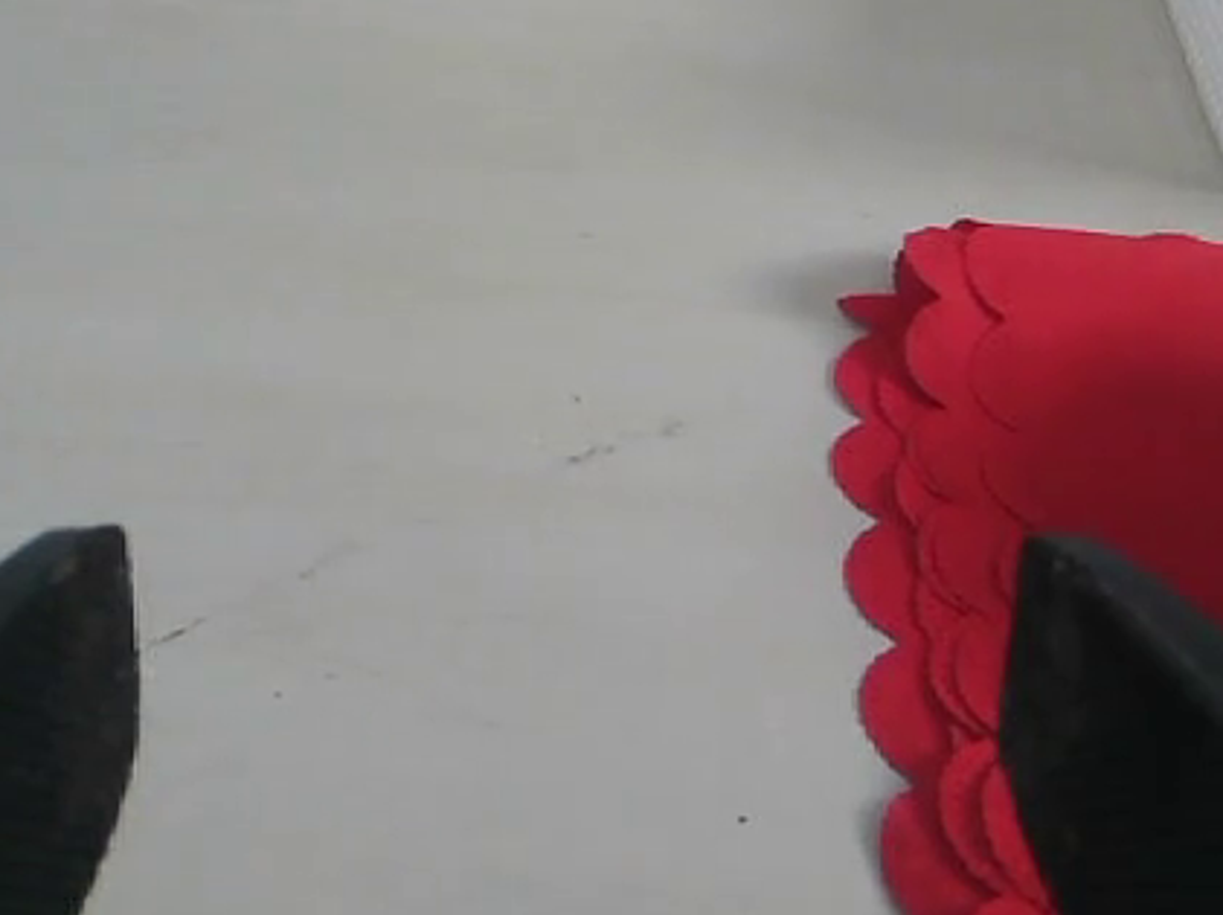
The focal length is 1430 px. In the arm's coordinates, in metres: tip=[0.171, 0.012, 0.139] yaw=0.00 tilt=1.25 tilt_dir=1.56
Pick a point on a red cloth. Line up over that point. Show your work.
Red cloth: pixel (1160, 408)
Spot straight below the gripper: below the picture
Error right in the picture ≈ 0.145 m
Error up in the picture ≈ 0.174 m
Picture right, in the arm's axes = (cos(yaw), sin(yaw)) = (cos(0.00), sin(0.00)) = (1.000, 0.000)
Picture up, in the arm's axes = (-sin(yaw), cos(yaw)) = (0.000, 1.000)
Move = error right * picture right + error up * picture up = 0.145 * (1.000, 0.000) + 0.174 * (0.000, 1.000) = (0.145, 0.174) m
New position = tip + move = (0.171, 0.012) + (0.145, 0.174) = (0.316, 0.186) m
Length of the move = sqrt(0.145^2 + 0.174^2) = 0.226 m
Already lined up (within 0.02 m)? 0.226 >= 0.02, so no
